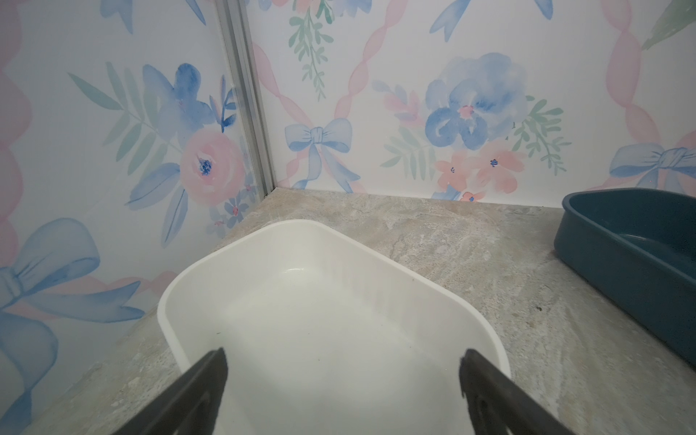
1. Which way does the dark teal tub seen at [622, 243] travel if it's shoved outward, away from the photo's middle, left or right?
right
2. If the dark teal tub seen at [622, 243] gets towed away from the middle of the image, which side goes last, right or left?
left
